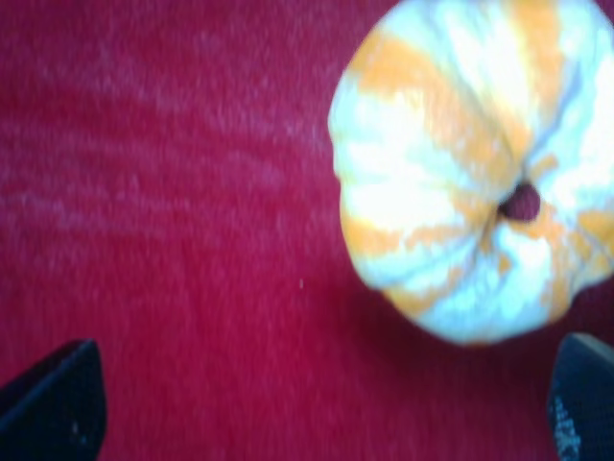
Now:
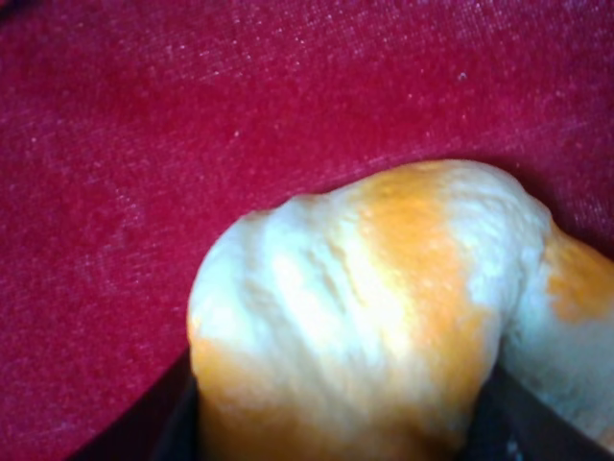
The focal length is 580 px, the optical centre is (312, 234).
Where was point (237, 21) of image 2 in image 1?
out of view
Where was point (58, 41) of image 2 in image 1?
out of view
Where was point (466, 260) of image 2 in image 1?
[565, 18]
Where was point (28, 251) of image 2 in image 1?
[240, 22]
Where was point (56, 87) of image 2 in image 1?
out of view
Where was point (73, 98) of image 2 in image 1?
out of view
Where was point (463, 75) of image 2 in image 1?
out of view
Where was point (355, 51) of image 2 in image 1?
out of view
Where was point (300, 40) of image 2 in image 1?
out of view
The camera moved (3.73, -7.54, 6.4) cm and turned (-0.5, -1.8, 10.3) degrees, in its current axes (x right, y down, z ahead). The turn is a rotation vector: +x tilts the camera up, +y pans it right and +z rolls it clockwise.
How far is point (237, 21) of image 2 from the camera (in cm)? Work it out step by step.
Match in image 1: out of view, so can't triangulate
Depth by eye ≈ 12.3 cm
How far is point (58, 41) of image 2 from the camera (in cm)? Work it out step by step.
Match in image 1: out of view, so can't triangulate
Depth by eye ≈ 12.9 cm
